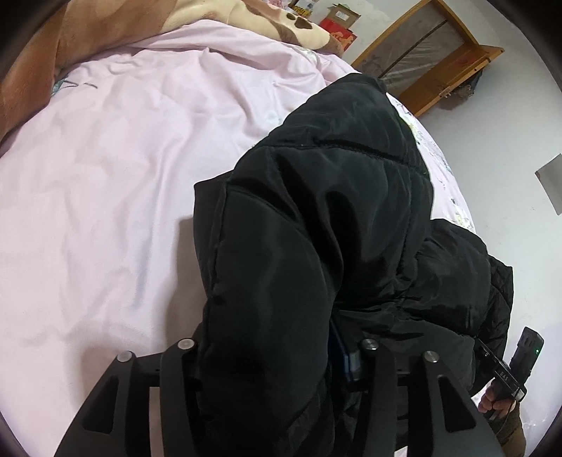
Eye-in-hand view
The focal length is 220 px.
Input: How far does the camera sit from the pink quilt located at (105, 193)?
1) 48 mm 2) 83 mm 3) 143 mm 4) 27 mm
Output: 3)
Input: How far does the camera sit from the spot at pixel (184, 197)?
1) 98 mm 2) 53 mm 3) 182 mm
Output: 3)
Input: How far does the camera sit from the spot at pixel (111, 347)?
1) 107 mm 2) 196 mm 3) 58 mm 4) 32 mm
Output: 1)
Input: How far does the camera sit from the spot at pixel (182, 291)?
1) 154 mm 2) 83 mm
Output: 1)
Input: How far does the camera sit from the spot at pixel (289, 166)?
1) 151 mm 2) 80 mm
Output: 2)
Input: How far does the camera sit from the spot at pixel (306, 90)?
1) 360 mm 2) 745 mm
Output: 1)
